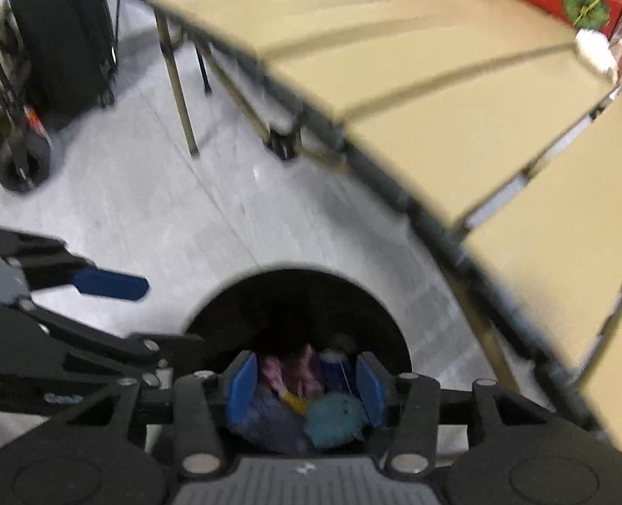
Prompt: How far away does pixel [77, 486] sit from the point where this was shot? I need it in inches.
Response: 1.5 in

Prompt: Point to a tan folding table. Not visible? Then just say none.
Response: [450, 90]

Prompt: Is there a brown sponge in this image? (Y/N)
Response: N

Prompt: Estimate the true distance between pixel [407, 415] and pixel [542, 339]. I need it in inches.
Response: 1.8 in

